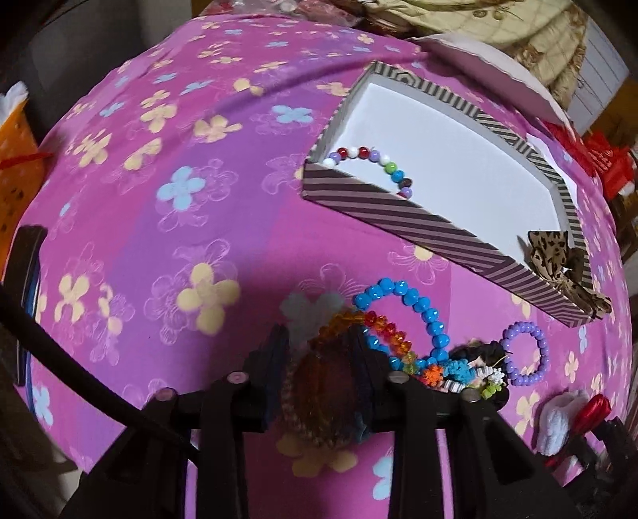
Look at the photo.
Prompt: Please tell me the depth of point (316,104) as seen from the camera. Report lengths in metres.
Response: about 0.21 m

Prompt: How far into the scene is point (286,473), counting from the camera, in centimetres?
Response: about 10 cm

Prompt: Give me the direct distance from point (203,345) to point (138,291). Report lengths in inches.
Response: about 2 in

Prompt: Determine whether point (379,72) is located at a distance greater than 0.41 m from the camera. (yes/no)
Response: no

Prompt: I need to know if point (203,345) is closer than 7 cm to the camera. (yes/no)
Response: no

